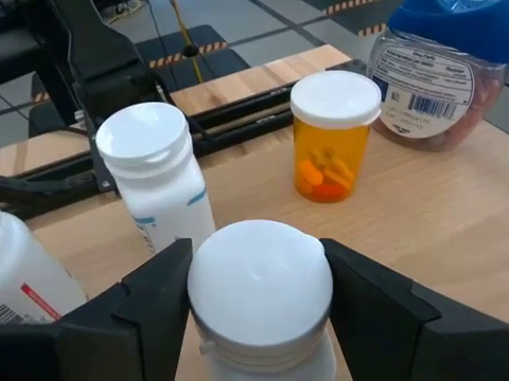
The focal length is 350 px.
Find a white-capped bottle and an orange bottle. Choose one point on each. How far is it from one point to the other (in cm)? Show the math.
White-capped bottle: pixel (259, 280), depth: about 9.1 cm
Orange bottle: pixel (335, 138), depth: about 17.6 cm
Difference across the image: about 7.0 cm
Depth difference = 17.6 - 9.1 = 8.5 cm
Distance = sqrt(difference across the image^2 + depth difference^2) = sqrt(7.0^2 + 8.5^2) = 11.0 cm
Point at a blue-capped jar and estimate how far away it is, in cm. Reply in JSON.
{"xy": [441, 73], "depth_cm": 19.3}
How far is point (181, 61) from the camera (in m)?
2.451
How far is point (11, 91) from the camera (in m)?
2.526
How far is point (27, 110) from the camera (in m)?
2.297
